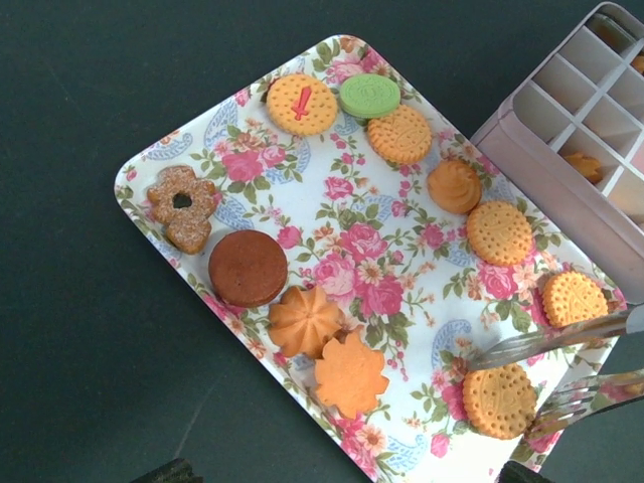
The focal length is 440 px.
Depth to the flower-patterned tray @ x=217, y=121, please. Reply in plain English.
Measured from the camera, the flower-patterned tray @ x=217, y=121 is 11.4in away.

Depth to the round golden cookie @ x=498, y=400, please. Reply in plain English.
Measured from the camera, the round golden cookie @ x=498, y=400 is 10.1in away.

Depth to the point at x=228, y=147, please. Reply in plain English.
Measured from the camera, the point at x=228, y=147 is 11.5in away.

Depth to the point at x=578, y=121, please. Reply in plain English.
Measured from the camera, the point at x=578, y=121 is 11.7in away.

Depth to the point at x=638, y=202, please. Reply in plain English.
Measured from the camera, the point at x=638, y=202 is 11.7in away.

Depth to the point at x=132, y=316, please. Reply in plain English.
Measured from the camera, the point at x=132, y=316 is 9.7in away.

